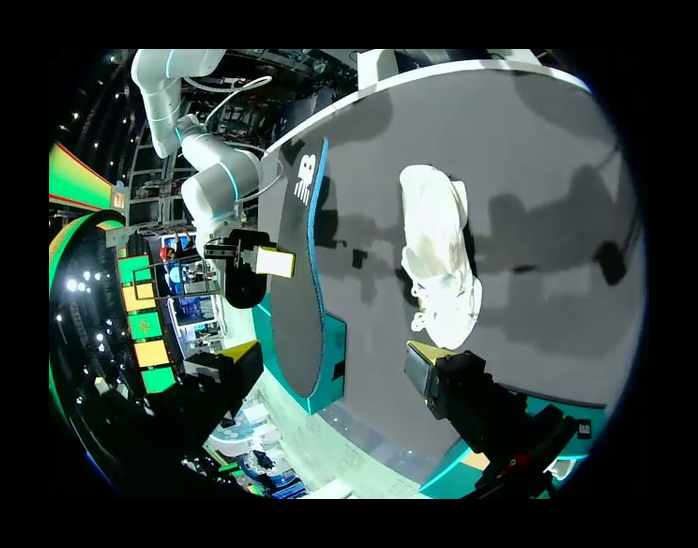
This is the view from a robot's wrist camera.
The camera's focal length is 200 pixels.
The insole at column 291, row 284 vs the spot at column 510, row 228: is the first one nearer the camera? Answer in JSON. {"estimate": true}
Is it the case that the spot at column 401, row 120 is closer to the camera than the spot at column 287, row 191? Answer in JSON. {"estimate": false}
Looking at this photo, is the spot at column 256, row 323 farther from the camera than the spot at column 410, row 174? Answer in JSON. {"estimate": true}
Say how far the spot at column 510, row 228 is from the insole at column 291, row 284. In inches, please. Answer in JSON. {"estimate_in": 12.5}
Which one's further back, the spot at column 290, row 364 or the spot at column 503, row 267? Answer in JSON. {"estimate": "spot at column 503, row 267"}
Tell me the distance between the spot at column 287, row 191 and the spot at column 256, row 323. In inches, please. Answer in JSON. {"estimate_in": 25.4}
